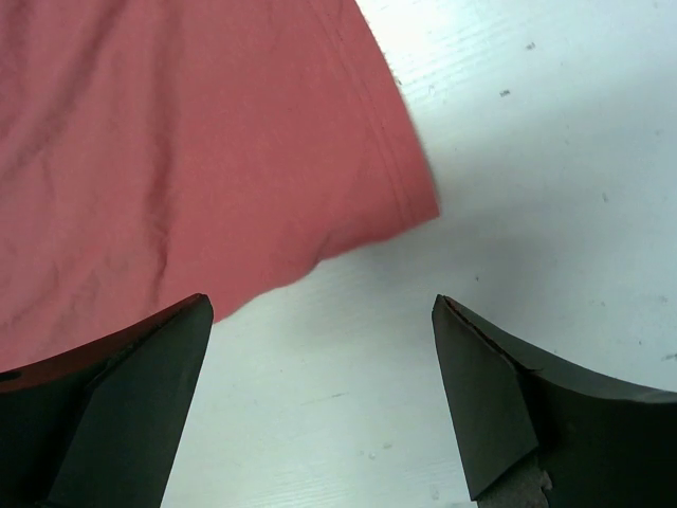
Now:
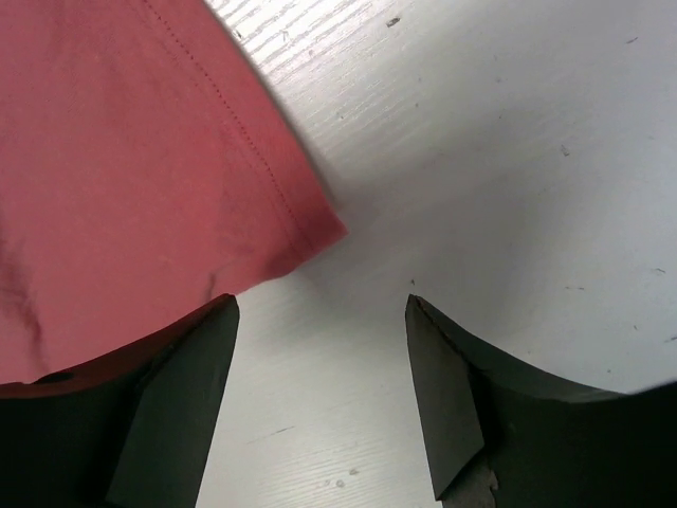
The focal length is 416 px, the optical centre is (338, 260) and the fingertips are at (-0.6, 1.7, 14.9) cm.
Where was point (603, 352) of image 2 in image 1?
[612, 361]
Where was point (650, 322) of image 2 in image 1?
[652, 340]
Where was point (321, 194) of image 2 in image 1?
[428, 183]
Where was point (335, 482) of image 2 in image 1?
[368, 453]
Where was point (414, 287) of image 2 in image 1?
[475, 283]
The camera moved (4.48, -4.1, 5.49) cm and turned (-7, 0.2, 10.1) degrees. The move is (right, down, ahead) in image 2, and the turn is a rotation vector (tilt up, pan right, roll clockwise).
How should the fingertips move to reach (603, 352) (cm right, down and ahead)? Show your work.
Same point in image 1: (612, 361)
Lens distortion: small
Without the rotation = (612, 361) rotated by (7, -0.2, -10.1) degrees = (615, 260)
Shift in y = 260 - 352 = -92 px
Pixels from centre = 260 - 260 = 0 px
Depth = (focal length * move down - pixels from centre * move ahead) / shift = (416 * (-4.1) - 0 * 5.49) / (-92) = (-1705.6 - 0) / (-92) = -1705.6 / (-92) = 18.5 cm
Right of the camera ≈ 11.9 cm
Down from the camera ≈ 4.2 cm
Offset = (right, down, depth) - fingertips = (11.9, 4.2, 18.5) - (-0.6, 1.7, 14.9) = (12.5, 2.5, 3.6) cm
If I closed now, would that point be between the fingertips? no
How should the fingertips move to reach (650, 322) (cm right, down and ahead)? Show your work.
Same point in image 1: (652, 340)
Lens distortion: small
Without the rotation = (652, 340) rotated by (7, -0.2, -10.1) degrees = (652, 233)
Shift in y = 233 - 322 = -89 px
Pixels from centre = 233 - 260 = -27 px
Depth = (focal length * move down - pixels from centre * move ahead) / shift = (416 * (-4.1) - (-27) * 5.49) / (-89) = (-1705.6 - (-148.23)) / (-89) = -1557.37 / (-89) = 17.5 cm
Right of the camera ≈ 13.3 cm
Down from the camera ≈ 2.6 cm
Offset = (right, down, depth) - fingertips = (13.3, 2.6, 17.5) - (-0.6, 1.7, 14.9) = (13.9, 0.9, 2.6) cm
If I closed now, would that point be between the fingertips? no
